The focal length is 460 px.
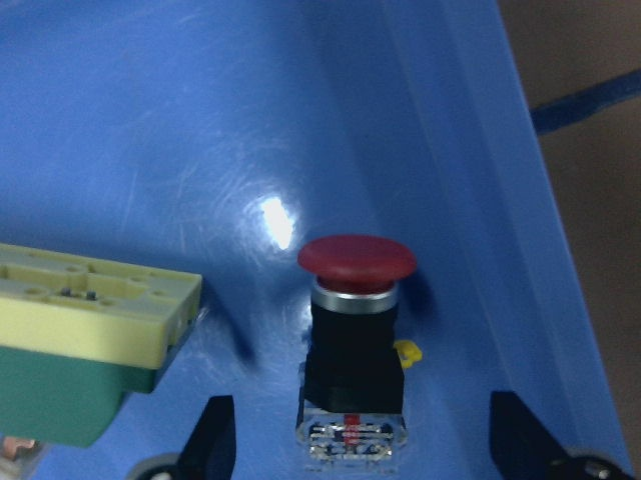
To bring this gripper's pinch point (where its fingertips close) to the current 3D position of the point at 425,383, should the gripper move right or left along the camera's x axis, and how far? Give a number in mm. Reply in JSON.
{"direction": "right", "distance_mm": 28}

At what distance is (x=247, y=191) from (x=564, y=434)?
0.145 metres

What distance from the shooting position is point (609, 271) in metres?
0.176

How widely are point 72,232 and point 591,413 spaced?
0.192 m

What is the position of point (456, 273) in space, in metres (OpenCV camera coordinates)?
(0.049, 0.012, 0.173)

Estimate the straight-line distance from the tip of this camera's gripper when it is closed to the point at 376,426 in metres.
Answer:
0.008

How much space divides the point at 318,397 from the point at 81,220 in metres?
0.105

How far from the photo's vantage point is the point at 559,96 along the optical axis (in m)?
0.163

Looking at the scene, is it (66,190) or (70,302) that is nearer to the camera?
(70,302)

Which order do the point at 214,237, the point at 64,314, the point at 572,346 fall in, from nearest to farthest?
the point at 64,314
the point at 572,346
the point at 214,237

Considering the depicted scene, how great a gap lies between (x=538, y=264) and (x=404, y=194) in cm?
5.0

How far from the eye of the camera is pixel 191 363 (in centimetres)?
18.0

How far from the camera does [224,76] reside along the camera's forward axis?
0.524ft

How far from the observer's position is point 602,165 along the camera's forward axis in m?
0.168

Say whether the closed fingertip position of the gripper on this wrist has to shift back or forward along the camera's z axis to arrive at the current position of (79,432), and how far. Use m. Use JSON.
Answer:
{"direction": "back", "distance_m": 0.022}

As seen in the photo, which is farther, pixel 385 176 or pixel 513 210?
pixel 385 176

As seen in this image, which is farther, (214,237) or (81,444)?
(214,237)

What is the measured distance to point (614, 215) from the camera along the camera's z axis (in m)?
0.172

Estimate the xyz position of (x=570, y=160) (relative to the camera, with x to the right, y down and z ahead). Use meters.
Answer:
(0.089, -0.029, 0.167)

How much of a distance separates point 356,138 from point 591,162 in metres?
0.086

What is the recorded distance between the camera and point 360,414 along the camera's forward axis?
15.6 centimetres

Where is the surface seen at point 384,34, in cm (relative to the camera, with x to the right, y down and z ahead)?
(2.0, -7.0, 15.6)

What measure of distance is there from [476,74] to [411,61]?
3.0 cm

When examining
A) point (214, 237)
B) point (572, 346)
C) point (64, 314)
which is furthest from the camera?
point (214, 237)

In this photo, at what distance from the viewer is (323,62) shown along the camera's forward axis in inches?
6.24

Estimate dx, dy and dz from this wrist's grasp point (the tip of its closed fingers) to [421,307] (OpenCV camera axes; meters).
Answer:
(0.025, -0.033, 0.016)

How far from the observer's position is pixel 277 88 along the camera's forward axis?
0.160 metres
